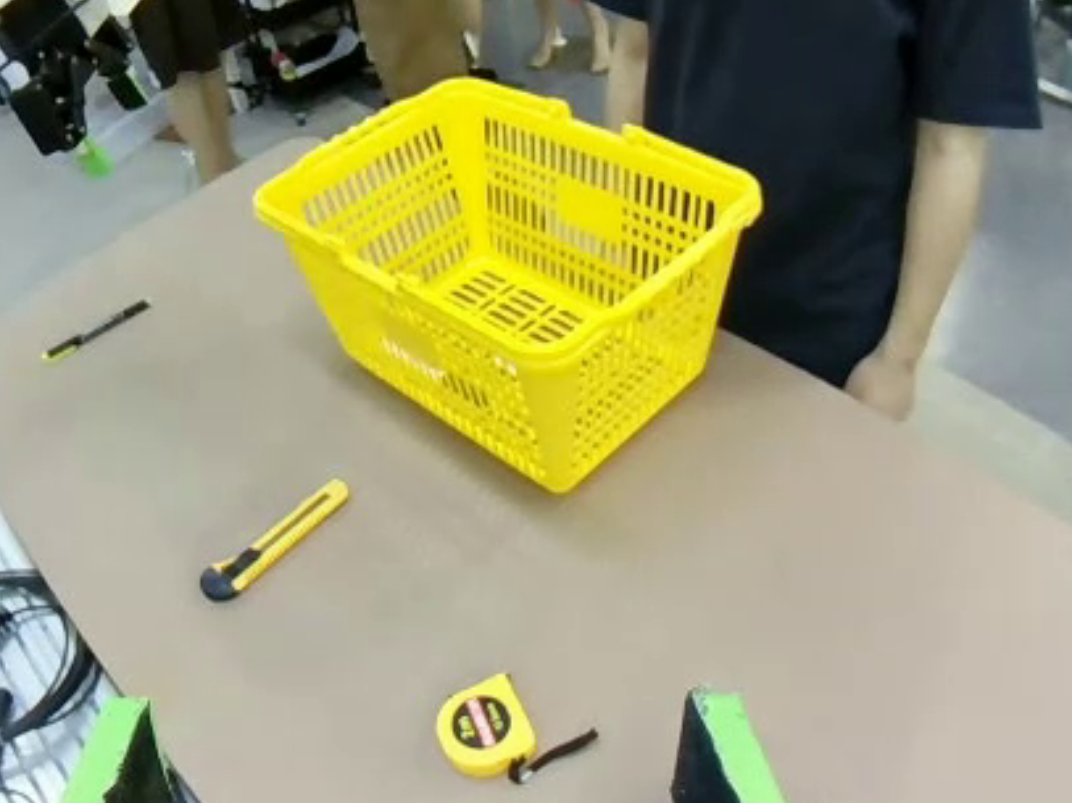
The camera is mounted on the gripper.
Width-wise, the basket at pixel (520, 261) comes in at 37.1 centimetres.
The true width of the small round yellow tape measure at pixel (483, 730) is 6.0 centimetres.
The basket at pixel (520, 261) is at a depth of 93.0 centimetres.
